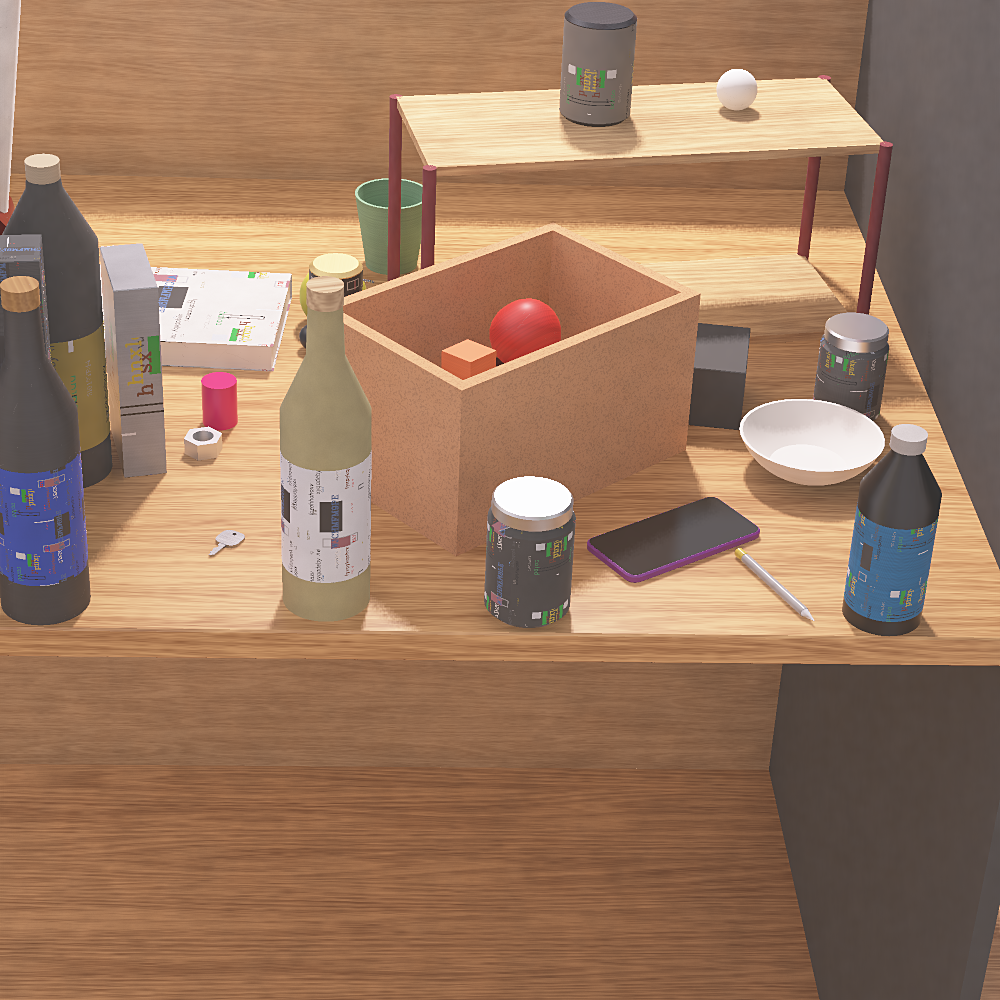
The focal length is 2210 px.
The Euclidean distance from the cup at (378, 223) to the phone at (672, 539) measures 0.61 metres.
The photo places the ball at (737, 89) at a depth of 2.30 metres.
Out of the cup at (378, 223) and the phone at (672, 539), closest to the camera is the phone.
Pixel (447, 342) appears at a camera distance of 2.14 metres.
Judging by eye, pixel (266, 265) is 2.47 metres from the camera.
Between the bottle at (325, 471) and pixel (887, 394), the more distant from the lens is pixel (887, 394).
